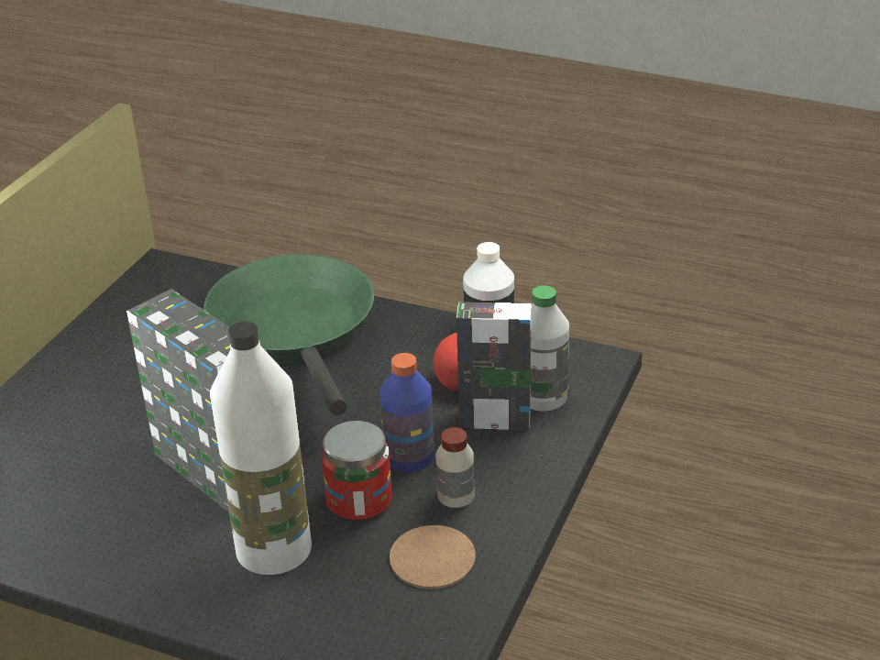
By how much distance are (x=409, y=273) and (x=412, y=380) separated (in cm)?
215.2

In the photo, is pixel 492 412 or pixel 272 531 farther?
pixel 492 412

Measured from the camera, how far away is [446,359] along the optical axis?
1.784 m

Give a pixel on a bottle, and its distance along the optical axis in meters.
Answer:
(260,456), 1.463 meters

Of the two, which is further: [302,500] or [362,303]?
[362,303]

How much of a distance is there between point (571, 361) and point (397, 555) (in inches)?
17.03

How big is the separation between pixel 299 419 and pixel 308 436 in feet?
0.127

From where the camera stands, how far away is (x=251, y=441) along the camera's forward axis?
1450 millimetres

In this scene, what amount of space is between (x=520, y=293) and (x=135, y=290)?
176.3 cm

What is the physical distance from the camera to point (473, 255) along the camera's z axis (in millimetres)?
3848

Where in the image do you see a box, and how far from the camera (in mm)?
[494,365], 1702 mm

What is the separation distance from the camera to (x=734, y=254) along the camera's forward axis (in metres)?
3.808

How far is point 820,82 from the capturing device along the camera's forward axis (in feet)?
14.807

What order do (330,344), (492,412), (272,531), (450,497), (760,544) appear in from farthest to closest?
(760,544) > (330,344) > (492,412) > (450,497) > (272,531)

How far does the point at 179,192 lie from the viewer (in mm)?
4190

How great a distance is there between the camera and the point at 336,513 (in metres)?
1.631

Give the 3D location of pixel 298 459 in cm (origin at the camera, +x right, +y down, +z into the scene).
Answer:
(-15.5, 14.2, 150.8)

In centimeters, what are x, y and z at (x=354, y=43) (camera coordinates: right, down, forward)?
(-31.5, -105.3, 505.5)

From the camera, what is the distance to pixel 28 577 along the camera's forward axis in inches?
61.96
